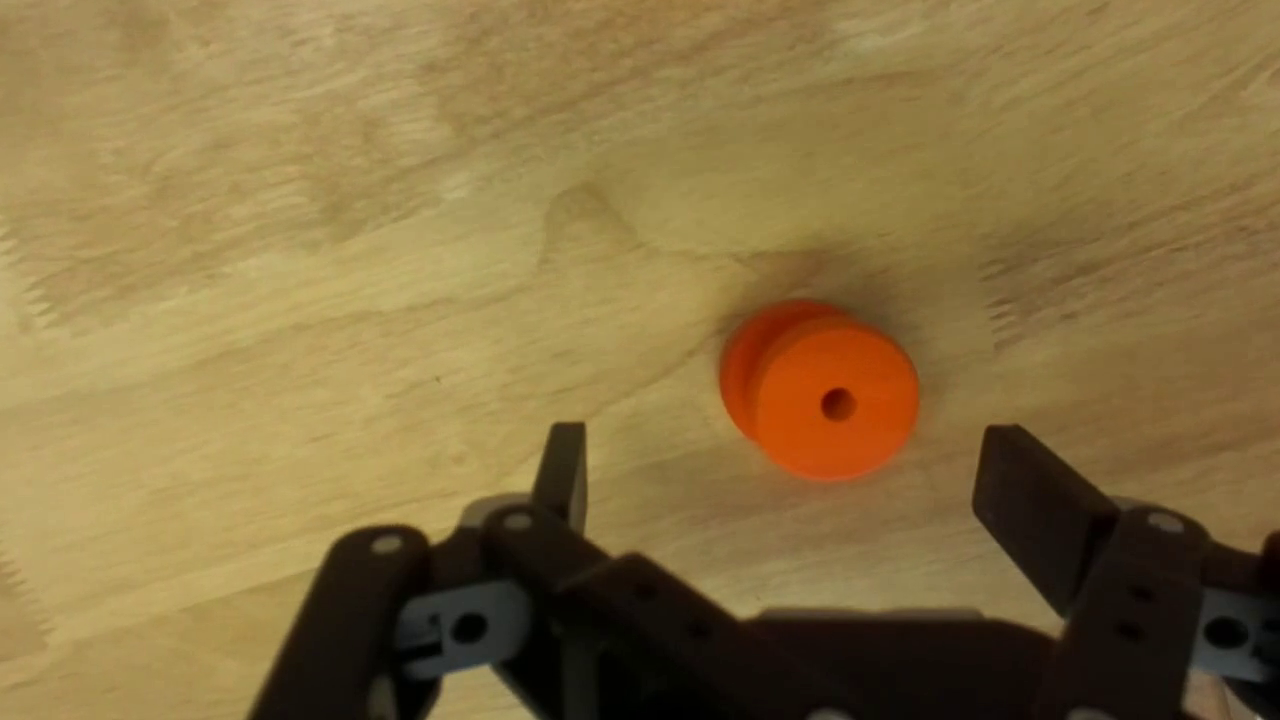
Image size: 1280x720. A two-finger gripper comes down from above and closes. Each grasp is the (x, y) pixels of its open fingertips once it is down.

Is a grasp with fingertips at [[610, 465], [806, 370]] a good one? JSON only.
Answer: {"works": false, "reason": "finger_hits_object"}

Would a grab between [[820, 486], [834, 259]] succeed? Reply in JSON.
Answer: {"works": true}

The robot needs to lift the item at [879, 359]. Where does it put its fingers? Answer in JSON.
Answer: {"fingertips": [[694, 442], [929, 309]]}

